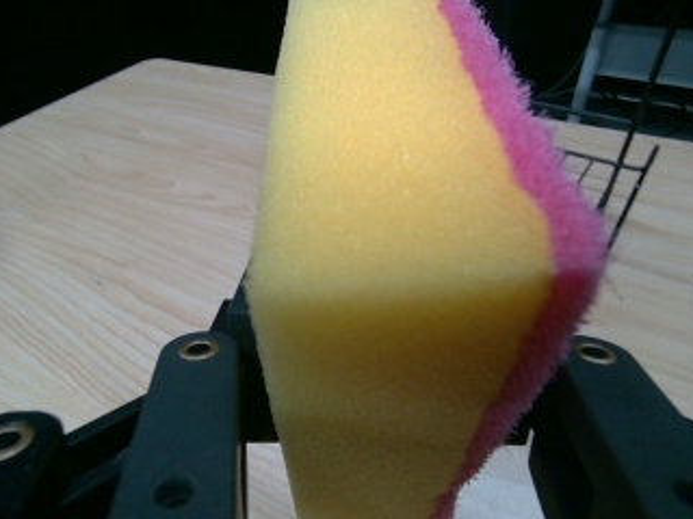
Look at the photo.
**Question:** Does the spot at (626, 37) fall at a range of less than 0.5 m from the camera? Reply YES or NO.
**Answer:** NO.

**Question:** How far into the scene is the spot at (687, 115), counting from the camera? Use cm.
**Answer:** 165.2 cm.

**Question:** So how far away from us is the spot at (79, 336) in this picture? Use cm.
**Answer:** 28.7 cm.

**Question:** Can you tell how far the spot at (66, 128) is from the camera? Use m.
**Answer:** 0.516 m.

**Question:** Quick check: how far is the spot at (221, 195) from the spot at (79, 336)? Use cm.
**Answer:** 15.9 cm.

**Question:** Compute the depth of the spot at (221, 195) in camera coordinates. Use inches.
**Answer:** 15.4 in.

